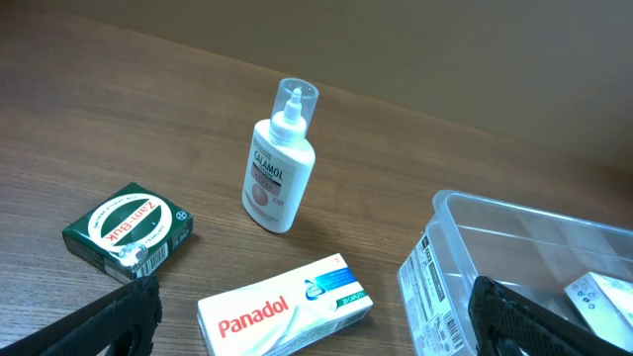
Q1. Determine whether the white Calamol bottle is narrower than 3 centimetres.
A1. no

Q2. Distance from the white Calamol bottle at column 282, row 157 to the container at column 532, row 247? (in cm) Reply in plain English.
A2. From the container at column 532, row 247 to the white Calamol bottle at column 282, row 157 it is 23.1 centimetres.

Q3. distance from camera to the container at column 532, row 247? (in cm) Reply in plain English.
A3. In this image, the depth of the container at column 532, row 247 is roughly 27.9 centimetres.

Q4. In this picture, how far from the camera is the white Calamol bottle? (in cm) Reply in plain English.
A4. Seen from the camera, the white Calamol bottle lies at a depth of 24.9 centimetres.

